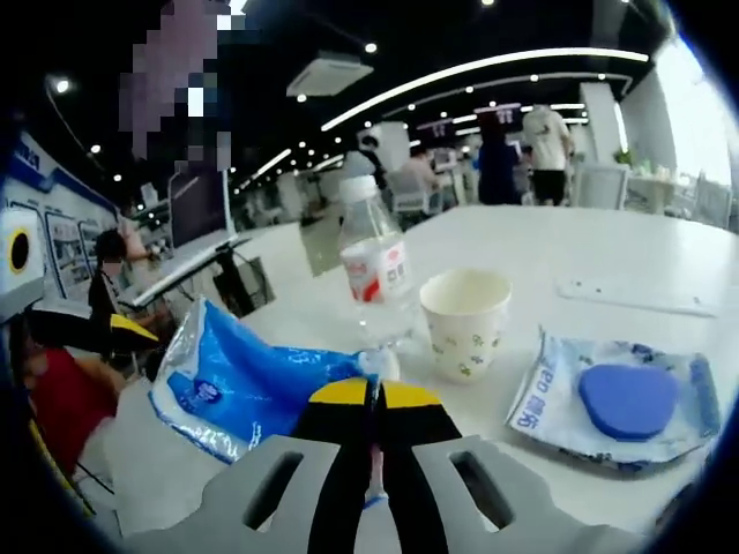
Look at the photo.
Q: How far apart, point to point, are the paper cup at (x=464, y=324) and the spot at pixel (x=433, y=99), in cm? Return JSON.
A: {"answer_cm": 544.7}
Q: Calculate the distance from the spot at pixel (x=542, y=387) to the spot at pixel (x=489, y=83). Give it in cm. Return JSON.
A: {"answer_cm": 551.9}
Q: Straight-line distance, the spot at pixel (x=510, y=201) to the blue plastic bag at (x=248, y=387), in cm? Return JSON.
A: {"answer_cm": 230.6}
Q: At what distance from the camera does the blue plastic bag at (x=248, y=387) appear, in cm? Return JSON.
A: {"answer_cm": 10.6}
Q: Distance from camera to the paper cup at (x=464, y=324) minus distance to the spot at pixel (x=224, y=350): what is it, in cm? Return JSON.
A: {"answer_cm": 4.2}
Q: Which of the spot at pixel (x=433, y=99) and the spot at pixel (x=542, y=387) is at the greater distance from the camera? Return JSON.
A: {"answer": "spot at pixel (x=433, y=99)"}
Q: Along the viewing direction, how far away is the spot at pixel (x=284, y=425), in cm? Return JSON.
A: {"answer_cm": 10.2}
